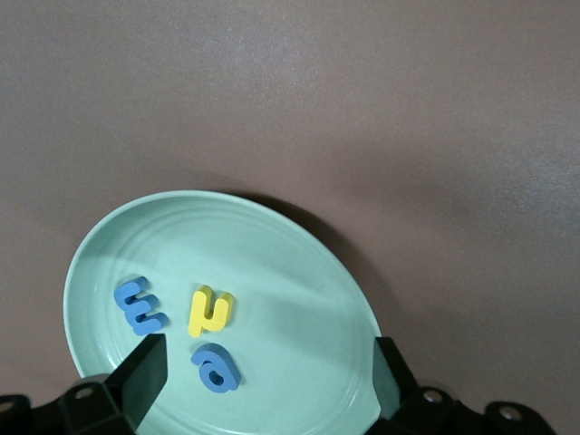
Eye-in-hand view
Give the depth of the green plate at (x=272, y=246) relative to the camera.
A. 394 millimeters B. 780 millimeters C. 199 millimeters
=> C.
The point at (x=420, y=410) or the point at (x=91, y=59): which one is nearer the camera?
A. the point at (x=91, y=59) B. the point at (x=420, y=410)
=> B.
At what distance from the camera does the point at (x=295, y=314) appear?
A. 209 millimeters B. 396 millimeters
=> A.
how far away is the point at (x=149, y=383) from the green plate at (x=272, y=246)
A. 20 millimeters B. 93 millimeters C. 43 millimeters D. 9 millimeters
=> B.
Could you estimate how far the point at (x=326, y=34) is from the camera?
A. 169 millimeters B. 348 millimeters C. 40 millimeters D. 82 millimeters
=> A.
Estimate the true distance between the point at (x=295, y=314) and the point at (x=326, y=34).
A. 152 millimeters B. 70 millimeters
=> A.
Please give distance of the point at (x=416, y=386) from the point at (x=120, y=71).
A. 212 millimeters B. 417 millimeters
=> A.
